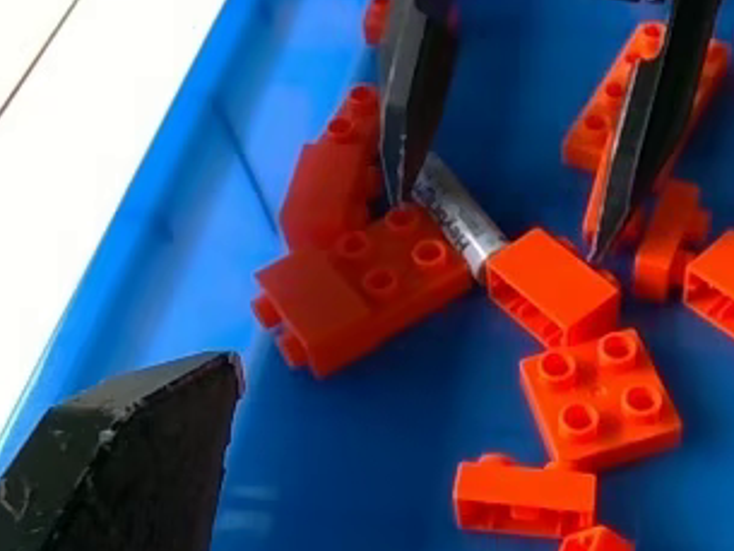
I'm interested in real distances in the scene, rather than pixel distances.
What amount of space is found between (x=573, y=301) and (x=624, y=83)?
82 millimetres

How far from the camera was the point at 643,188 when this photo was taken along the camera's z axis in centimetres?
22.9

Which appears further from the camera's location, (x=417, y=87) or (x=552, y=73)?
(x=552, y=73)

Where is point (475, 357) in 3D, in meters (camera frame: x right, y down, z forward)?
(0.027, 0.021, 0.236)

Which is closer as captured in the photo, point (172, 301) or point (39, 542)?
point (39, 542)

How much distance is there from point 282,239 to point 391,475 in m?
0.077

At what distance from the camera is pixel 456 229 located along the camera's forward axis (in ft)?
0.823

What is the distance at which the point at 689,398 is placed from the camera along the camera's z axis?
21.6cm

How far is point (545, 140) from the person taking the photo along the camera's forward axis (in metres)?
0.277

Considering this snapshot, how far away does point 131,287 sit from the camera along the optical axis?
20.3 cm

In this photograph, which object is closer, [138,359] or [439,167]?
[138,359]

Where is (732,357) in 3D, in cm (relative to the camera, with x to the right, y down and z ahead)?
(8.8, 2.0, 22.1)

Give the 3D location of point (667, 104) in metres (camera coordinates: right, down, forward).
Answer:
(0.072, -0.041, 0.223)

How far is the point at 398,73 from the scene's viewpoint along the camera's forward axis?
0.806 ft

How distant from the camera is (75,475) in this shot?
0.069 metres

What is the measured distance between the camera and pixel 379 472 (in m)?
0.221

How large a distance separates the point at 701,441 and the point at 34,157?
22.8cm

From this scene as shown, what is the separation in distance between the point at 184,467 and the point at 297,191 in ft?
0.605

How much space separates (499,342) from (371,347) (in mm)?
32

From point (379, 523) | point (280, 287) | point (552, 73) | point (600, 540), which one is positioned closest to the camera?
point (600, 540)

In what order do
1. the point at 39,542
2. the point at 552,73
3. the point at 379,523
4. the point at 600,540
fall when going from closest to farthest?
the point at 39,542 → the point at 600,540 → the point at 379,523 → the point at 552,73

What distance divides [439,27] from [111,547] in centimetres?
19.8

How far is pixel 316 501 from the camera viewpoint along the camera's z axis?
0.219 metres
